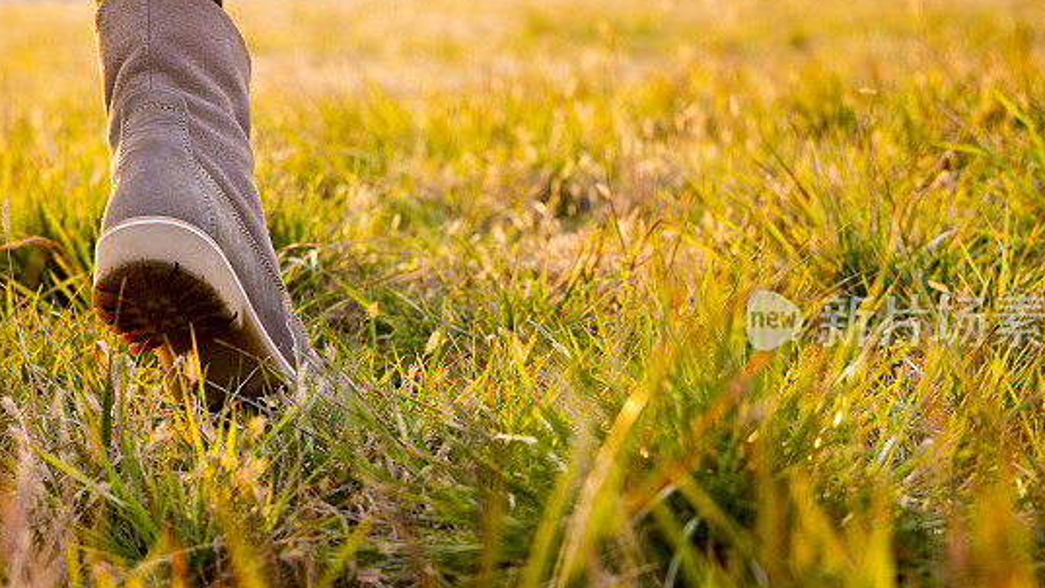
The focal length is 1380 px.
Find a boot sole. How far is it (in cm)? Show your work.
Location: (185, 306)
Edges: (102, 234), (281, 386)
Apparent size = √((281 − 102)² + (386 − 234)²) = 235 px
Real size ≈ 14.0 cm
Depth = focal length × real size / apparent size = 1380 × 14.0 / 235 = 82.2 cm
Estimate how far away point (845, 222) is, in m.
1.047
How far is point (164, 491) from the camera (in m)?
0.751
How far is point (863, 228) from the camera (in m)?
1.043
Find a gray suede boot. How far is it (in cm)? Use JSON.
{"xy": [189, 195], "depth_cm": 85.7}
